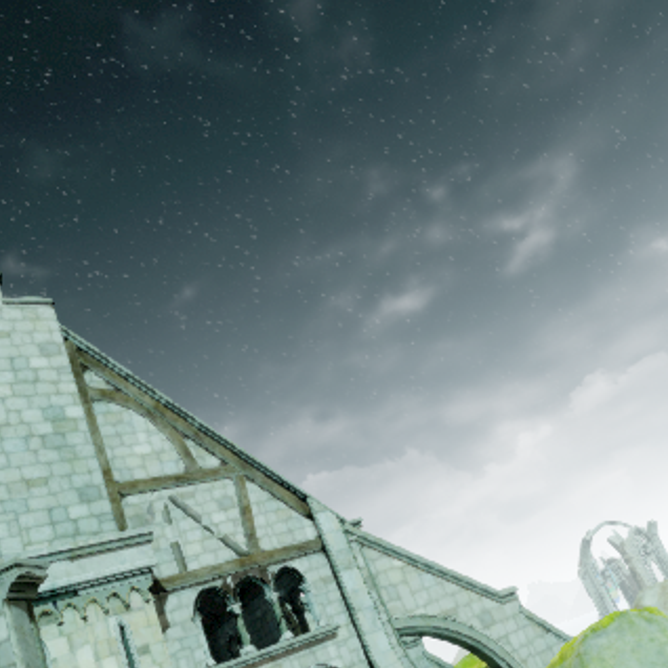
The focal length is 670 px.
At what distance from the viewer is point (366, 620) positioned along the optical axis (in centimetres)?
1527

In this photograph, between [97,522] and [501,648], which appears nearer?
[97,522]

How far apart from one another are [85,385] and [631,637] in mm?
12808

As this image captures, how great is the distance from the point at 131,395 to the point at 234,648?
10604mm

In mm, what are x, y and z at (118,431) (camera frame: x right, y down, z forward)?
(-4989, 2417, 15704)

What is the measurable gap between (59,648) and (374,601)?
7.38 meters

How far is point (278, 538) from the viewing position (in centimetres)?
1584

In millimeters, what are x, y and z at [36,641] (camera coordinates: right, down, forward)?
(-3896, 4087, 8457)

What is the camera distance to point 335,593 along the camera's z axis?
15.6 m

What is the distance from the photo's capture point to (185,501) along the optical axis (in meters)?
15.4

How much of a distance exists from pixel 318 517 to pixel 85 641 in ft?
21.0

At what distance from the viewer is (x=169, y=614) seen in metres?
13.5

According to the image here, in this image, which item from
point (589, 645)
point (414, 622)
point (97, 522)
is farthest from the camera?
point (414, 622)

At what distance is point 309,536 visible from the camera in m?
16.3

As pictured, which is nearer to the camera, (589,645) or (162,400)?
(589,645)

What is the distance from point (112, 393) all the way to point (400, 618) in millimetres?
8923

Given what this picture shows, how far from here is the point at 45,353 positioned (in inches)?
607

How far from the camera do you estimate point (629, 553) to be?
65176mm

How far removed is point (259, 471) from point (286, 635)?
4.14 meters

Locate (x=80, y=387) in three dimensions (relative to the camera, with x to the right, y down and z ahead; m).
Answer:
(-5.82, 1.40, 15.80)

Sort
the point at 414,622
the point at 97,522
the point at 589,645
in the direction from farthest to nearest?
the point at 414,622 → the point at 97,522 → the point at 589,645

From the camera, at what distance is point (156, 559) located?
12910mm
